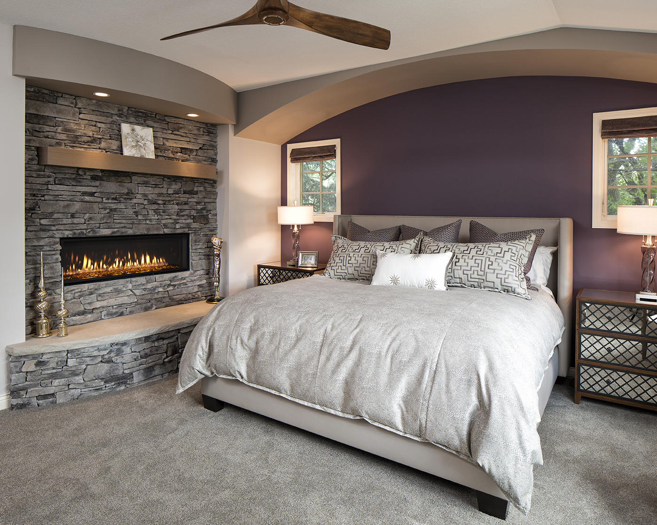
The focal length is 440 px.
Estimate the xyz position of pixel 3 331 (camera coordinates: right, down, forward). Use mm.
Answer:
(-2254, 479, 3055)

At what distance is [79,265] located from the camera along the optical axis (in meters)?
3.74

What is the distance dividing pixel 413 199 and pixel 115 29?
2.87 meters

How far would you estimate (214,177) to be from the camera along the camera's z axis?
4.54 metres

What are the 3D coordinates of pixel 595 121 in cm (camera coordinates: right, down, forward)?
(210, -111, 346)

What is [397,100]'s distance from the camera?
175 inches

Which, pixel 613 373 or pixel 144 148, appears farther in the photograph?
pixel 144 148

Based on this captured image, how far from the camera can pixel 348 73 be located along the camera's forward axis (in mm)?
3920

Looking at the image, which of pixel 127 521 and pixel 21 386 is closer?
pixel 127 521

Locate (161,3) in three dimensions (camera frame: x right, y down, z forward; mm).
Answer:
(-1025, -1590, 2709)

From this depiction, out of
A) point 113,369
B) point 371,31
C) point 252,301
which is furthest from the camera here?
point 113,369

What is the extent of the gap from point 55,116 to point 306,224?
8.63ft

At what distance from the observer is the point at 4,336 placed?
306 centimetres

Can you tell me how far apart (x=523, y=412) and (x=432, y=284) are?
4.35 feet

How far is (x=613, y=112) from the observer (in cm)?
338

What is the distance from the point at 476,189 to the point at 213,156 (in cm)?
272

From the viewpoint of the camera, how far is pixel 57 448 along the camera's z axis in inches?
96.7

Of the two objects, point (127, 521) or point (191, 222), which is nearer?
point (127, 521)

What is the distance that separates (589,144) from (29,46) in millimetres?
4190

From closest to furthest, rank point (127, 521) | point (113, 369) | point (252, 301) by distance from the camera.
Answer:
point (127, 521) < point (252, 301) < point (113, 369)

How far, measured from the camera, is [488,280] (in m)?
2.99

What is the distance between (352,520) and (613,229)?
9.73 ft

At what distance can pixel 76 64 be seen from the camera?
3.20 m
